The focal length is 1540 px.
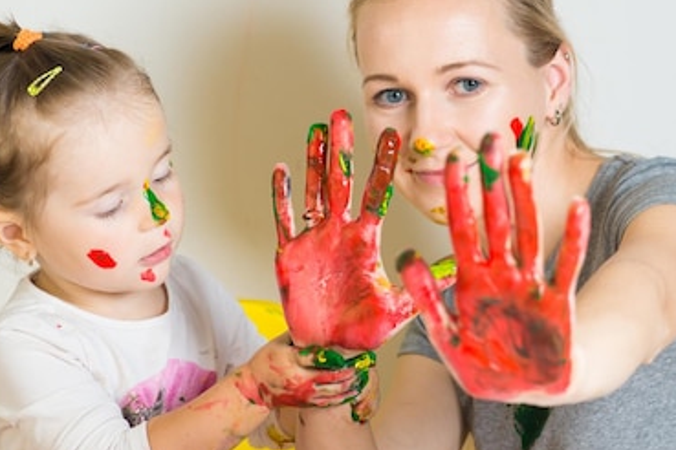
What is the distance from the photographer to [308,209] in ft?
4.66

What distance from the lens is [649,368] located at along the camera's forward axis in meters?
1.51

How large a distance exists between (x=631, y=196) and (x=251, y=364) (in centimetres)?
39

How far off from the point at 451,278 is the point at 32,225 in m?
0.43

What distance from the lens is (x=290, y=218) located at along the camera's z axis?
142 centimetres

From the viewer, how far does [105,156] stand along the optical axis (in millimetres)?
1485

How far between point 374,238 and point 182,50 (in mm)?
754

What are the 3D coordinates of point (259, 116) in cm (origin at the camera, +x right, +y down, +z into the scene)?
(-11, -15, 208)

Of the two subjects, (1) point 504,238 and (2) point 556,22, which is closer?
(1) point 504,238

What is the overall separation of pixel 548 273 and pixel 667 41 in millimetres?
587

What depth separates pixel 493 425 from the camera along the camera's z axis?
1688 mm

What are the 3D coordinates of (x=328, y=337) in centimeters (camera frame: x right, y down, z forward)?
(-1, 10, 139)

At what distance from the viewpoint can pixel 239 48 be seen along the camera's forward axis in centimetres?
206

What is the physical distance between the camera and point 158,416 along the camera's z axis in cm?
155

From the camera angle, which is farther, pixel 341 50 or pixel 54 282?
pixel 341 50

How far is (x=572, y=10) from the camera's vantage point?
206 centimetres

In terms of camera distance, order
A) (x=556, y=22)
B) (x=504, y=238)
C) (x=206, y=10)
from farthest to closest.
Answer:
(x=206, y=10) → (x=556, y=22) → (x=504, y=238)

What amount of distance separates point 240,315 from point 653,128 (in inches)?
26.6

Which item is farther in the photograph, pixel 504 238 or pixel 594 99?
pixel 594 99

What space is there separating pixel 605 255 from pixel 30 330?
0.57 m

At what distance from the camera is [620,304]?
1095mm

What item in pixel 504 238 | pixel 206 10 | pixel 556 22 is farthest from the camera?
pixel 206 10

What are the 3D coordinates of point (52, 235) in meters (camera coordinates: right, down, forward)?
(-0.28, 0.01, 1.51)
